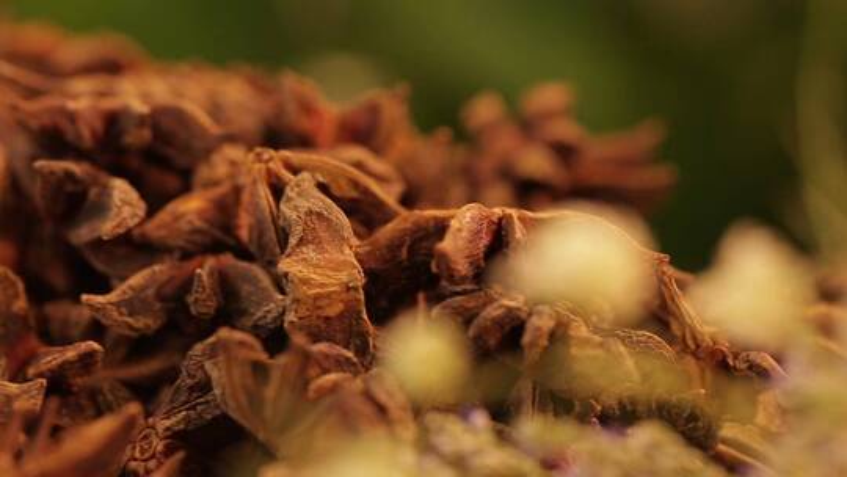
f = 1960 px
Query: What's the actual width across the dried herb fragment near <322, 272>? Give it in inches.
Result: It measures about 0.2 in.
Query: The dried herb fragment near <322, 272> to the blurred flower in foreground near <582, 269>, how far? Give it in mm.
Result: I'd say 17 mm.
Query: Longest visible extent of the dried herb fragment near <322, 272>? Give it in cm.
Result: Approximately 1.3 cm.
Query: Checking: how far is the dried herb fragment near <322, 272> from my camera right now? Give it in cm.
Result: I'd say 12.5 cm.
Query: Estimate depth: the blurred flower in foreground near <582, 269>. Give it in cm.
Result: Depth: 11.9 cm.
